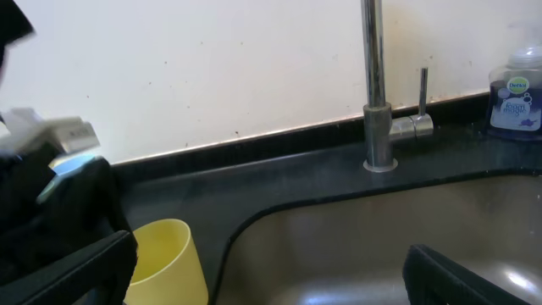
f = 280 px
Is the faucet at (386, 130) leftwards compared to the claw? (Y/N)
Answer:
N
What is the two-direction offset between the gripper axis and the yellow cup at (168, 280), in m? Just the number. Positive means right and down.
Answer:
(-0.080, 0.109)
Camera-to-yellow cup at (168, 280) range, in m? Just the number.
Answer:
0.212
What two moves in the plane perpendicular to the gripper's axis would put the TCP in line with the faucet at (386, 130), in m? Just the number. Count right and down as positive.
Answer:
(0.153, 0.072)
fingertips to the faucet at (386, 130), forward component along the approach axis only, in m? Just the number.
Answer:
0.279
